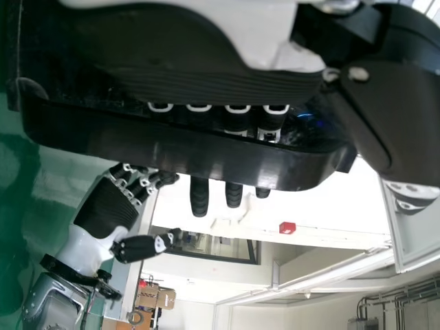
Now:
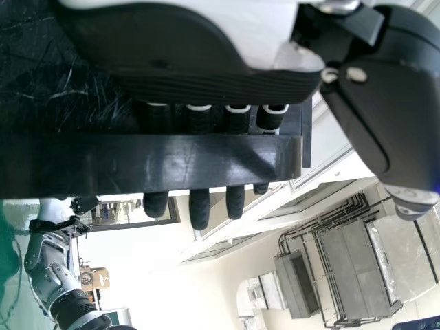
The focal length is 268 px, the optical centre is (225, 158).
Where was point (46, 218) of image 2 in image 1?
[66, 261]
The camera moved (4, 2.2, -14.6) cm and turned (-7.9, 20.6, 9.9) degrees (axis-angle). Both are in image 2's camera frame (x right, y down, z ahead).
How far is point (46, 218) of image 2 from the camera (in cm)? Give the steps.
In image 1: (66, 261)
Lens distortion: too large to triangulate
Depth by eye: about 33.0 cm
